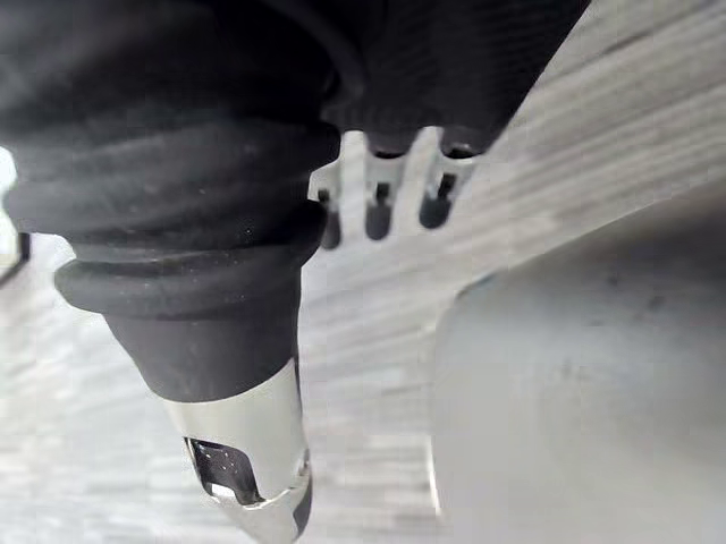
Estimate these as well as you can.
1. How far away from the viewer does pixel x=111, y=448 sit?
34.4 in
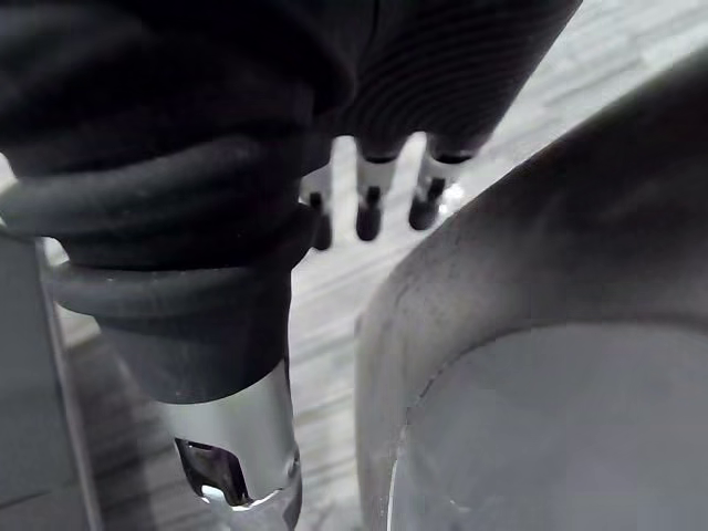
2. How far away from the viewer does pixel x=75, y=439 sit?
20.7 in
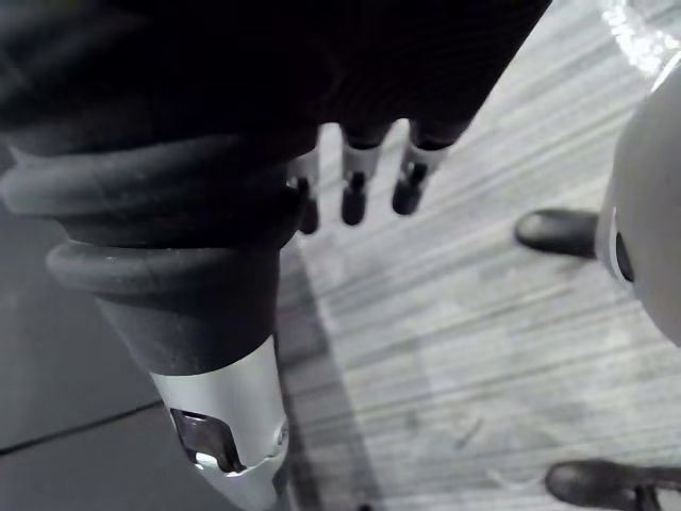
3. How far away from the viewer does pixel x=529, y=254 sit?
17.8 in
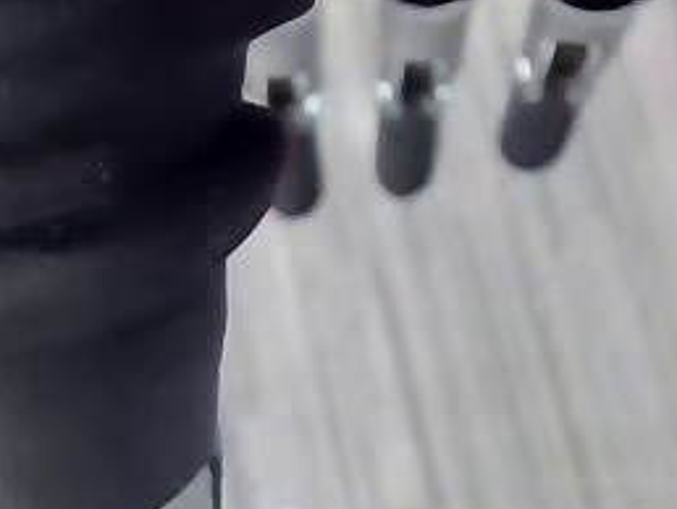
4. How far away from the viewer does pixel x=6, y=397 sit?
2.6 in
